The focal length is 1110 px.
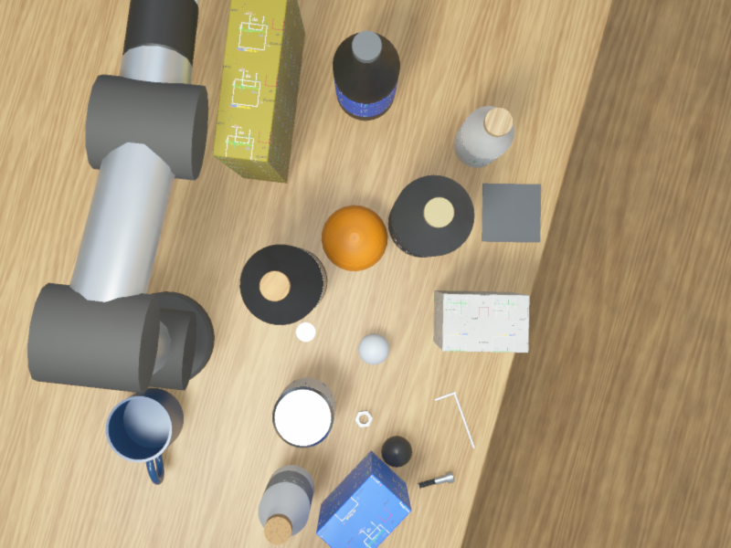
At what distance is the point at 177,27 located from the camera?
3.583ft

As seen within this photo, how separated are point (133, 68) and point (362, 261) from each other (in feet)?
1.359

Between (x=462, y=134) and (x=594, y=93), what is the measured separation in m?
1.023

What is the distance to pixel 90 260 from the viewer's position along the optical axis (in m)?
1.017

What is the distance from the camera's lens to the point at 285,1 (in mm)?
1128

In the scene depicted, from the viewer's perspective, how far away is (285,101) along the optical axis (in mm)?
1259

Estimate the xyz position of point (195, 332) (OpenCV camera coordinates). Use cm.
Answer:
(-20.2, 7.0, 132.1)

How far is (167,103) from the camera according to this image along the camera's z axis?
1038 millimetres

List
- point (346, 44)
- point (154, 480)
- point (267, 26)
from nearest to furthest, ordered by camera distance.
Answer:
point (267, 26) < point (346, 44) < point (154, 480)

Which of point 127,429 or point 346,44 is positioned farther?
point 127,429

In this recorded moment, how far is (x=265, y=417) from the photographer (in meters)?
1.437

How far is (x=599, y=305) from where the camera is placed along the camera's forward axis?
7.379 feet

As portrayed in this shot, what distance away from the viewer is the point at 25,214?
143.3 cm

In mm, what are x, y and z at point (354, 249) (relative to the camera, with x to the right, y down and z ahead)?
(-13, -30, 1360)

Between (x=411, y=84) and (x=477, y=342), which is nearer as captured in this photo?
(x=477, y=342)

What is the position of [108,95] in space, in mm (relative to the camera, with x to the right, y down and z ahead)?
(-240, -167, 1039)

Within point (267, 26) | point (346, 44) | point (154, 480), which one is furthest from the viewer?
point (154, 480)

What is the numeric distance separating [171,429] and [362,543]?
0.884ft

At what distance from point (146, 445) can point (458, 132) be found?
56.2 cm

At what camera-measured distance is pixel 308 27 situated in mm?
1432

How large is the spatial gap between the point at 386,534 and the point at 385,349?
9.43 inches

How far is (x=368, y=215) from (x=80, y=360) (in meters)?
0.483

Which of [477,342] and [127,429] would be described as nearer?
[477,342]
